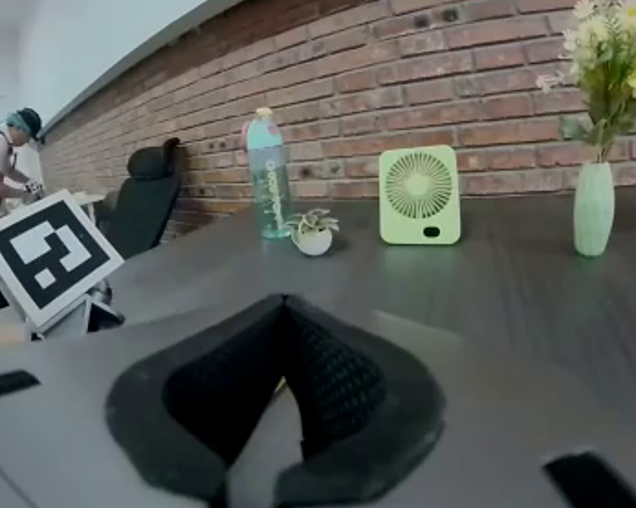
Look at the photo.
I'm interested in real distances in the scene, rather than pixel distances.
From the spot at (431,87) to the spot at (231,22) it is 69.1 cm.
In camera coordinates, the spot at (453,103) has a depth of 55.3 cm.
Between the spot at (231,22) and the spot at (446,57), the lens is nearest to the spot at (446,57).
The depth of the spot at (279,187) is 53.8 cm.
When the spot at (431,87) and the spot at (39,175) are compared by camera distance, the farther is the spot at (39,175).
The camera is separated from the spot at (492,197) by 60.1 cm.
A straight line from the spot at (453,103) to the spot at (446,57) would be 11.1 cm long.
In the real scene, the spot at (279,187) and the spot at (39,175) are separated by 417.2 cm, point to point.
